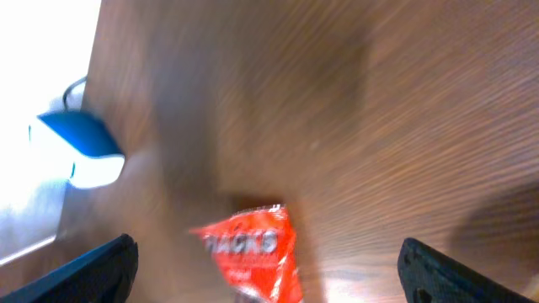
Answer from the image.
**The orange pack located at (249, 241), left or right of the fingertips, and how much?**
Left: 17 mm

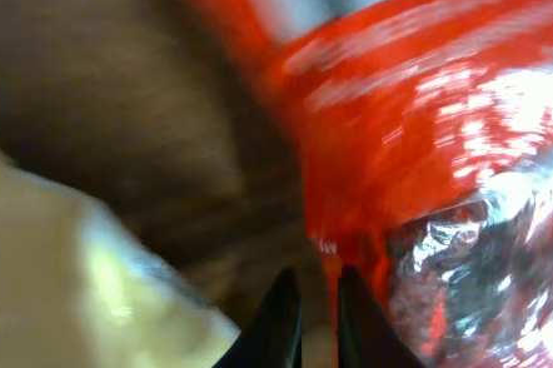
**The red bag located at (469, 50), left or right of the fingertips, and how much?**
Right: 41 mm

